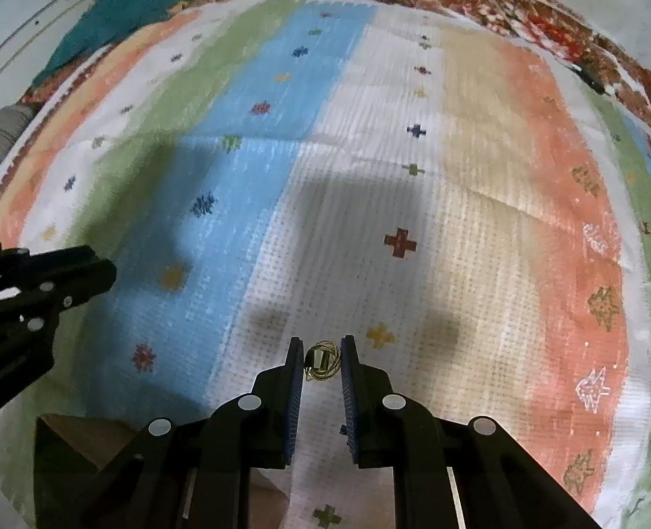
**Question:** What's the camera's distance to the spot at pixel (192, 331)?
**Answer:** 16.6 cm

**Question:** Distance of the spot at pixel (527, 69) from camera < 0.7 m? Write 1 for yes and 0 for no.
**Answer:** 1

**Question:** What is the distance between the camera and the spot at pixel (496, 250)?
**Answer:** 17.4 cm

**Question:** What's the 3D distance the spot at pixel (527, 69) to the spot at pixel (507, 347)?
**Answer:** 40.9 cm

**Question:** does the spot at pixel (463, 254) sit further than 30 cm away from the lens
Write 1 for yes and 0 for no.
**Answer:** 0

